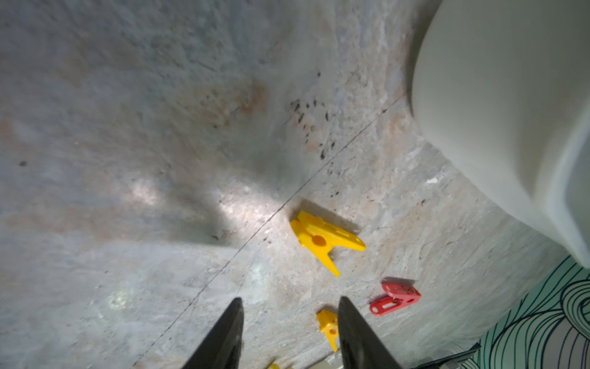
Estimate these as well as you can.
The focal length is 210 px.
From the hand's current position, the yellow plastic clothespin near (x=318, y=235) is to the right.
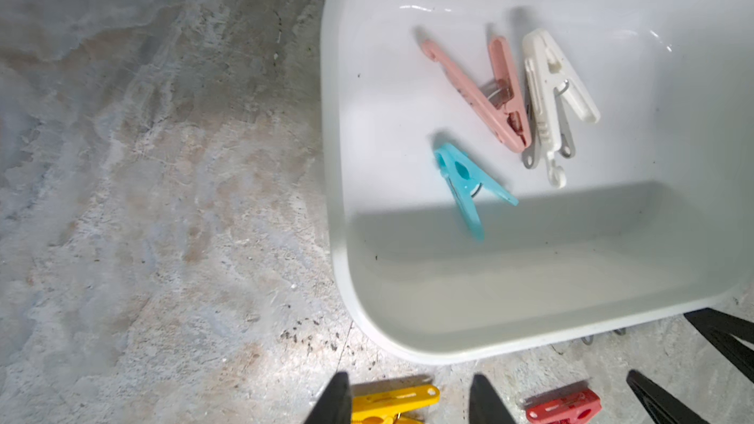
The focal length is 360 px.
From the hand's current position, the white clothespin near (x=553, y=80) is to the right.
